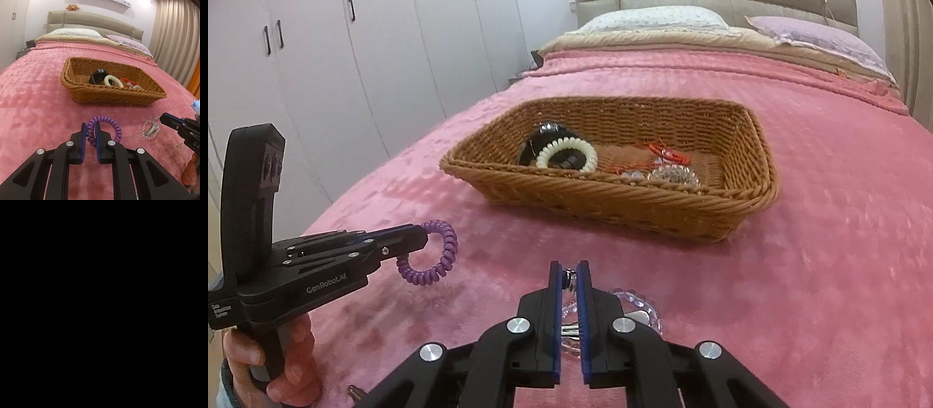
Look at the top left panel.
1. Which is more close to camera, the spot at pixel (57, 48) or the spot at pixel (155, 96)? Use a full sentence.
Of the spot at pixel (57, 48) and the spot at pixel (155, 96), the lower depth value goes to the spot at pixel (155, 96).
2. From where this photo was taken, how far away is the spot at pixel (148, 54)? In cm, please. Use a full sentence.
Relative to the camera, the spot at pixel (148, 54) sits at a depth of 126.0 centimeters.
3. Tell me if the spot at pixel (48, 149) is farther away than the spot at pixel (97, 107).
no
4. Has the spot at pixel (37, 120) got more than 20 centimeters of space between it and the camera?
no
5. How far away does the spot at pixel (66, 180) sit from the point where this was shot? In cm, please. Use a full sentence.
Measured from the camera, the spot at pixel (66, 180) is 4.1 centimeters away.
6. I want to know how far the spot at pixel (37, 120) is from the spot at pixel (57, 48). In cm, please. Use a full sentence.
The spot at pixel (37, 120) and the spot at pixel (57, 48) sit about 77.7 centimeters from each other.
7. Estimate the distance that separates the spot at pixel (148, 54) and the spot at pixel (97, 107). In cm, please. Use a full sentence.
The spot at pixel (148, 54) and the spot at pixel (97, 107) sit about 152.5 centimeters from each other.
